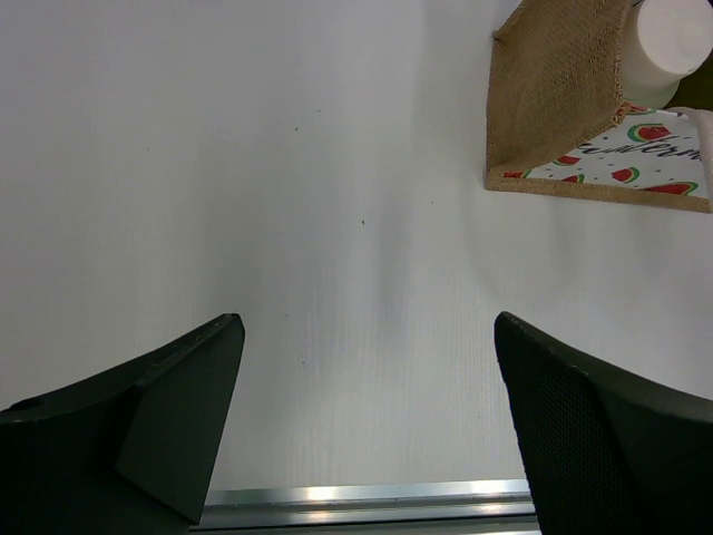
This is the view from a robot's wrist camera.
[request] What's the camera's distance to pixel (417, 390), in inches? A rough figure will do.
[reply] 14 in
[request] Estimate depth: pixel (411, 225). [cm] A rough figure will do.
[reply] 36 cm
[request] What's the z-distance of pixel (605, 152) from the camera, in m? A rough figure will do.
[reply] 0.30 m
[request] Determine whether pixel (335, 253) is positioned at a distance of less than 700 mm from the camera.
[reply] yes
